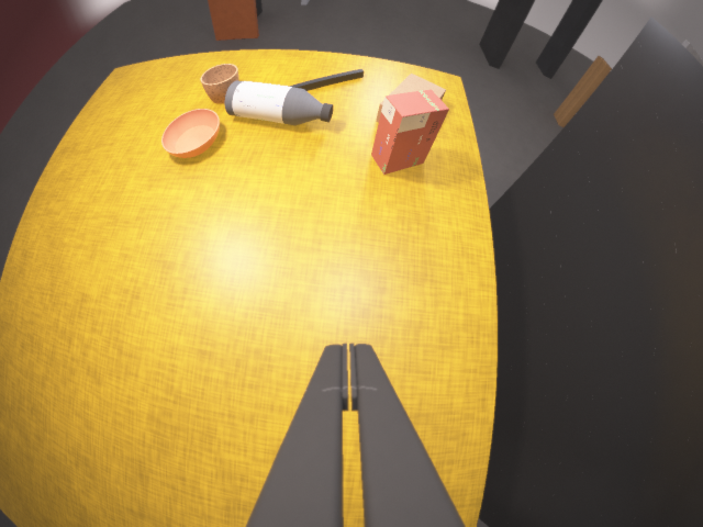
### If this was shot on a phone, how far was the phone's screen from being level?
20 deg

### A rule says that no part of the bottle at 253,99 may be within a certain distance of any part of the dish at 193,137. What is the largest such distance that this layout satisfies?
16 millimetres

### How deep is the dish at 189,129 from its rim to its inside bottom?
27 millimetres

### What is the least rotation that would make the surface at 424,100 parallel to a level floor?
0 deg

